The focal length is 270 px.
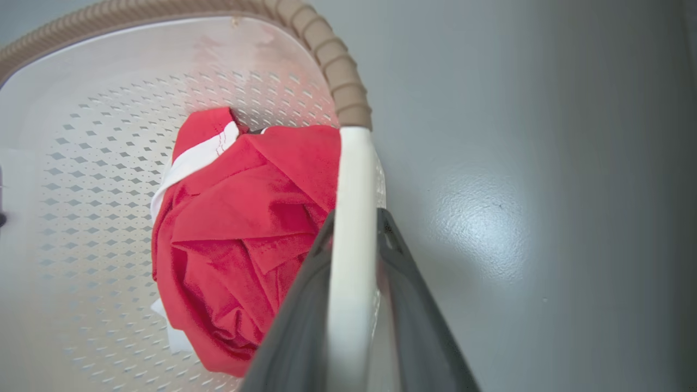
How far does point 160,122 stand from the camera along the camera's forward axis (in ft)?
0.681

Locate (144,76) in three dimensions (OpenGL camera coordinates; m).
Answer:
(-0.128, 0.075, -0.163)

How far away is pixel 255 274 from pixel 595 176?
0.763 feet

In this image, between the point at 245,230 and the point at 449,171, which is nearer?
the point at 245,230

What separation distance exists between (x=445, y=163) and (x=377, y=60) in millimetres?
109

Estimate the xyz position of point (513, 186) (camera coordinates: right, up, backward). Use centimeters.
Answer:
(12.1, 0.6, -19.1)

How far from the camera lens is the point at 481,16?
0.677ft

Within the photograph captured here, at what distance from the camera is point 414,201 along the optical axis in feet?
0.693

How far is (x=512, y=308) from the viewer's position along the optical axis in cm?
18.6

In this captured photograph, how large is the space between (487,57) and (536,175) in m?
0.098

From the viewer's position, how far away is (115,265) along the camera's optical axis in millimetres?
236

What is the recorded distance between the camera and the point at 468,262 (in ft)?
0.640

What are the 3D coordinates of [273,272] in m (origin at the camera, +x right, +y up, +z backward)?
(-0.044, -0.046, -0.158)

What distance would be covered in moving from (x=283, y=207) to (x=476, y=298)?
153mm

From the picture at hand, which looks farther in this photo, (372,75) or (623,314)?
(372,75)

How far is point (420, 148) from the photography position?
21.4 cm

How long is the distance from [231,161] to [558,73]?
240 millimetres

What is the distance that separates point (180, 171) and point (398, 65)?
0.634ft

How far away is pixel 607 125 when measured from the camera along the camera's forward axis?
17.2 cm

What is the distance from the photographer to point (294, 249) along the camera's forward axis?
0.157 meters
